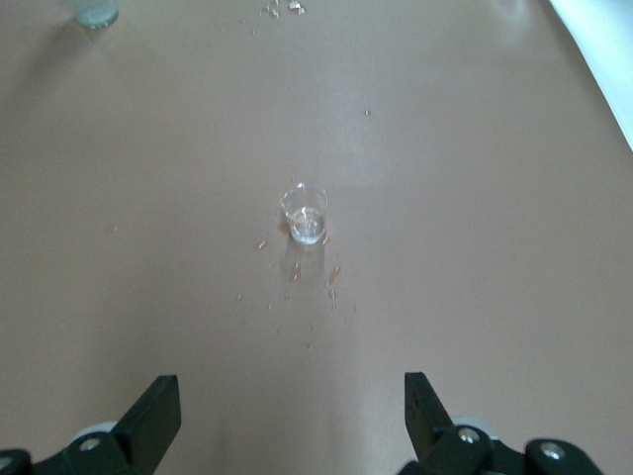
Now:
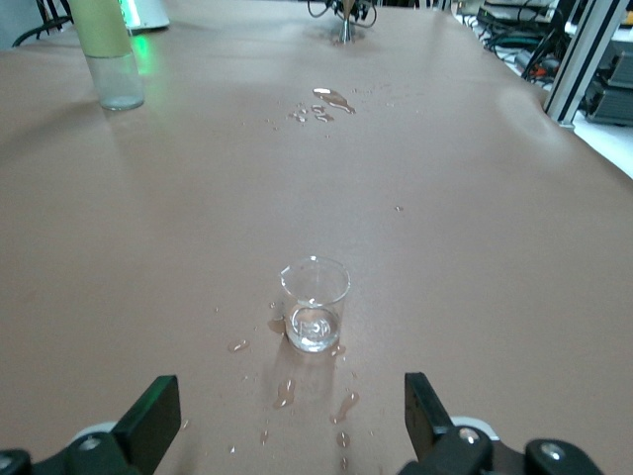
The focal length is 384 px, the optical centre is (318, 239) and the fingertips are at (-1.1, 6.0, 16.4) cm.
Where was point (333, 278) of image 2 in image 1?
[317, 198]
